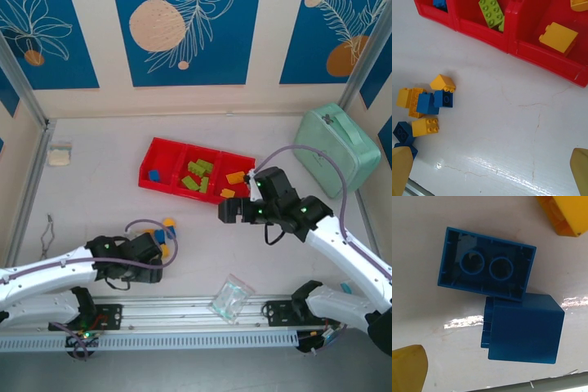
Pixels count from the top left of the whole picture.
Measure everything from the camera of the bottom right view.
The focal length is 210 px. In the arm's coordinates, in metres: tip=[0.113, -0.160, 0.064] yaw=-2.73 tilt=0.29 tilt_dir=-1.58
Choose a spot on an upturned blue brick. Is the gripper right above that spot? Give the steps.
Upturned blue brick: at (486, 262)
Going straight down, the gripper lands at: (512, 336)
Error right in the picture: about -0.013 m
Error up in the picture: about 0.038 m
Picture right, in the arm's axes = (cos(yaw), sin(yaw)) = (cos(-2.73), sin(-2.73)) = (-0.916, -0.400)
Picture up, in the arm's axes = (-sin(yaw), cos(yaw)) = (0.400, -0.916)
Move = error right * picture right + error up * picture up = -0.013 * (-0.916, -0.400) + 0.038 * (0.400, -0.916) = (0.027, -0.030) m
Goal = tip + move = (0.113, -0.160) + (0.027, -0.030) = (0.140, -0.190) m
Length of the move = sqrt(0.027^2 + (-0.030)^2) = 0.040 m
Lined up (within 0.02 m)? 0.040 >= 0.02, so no
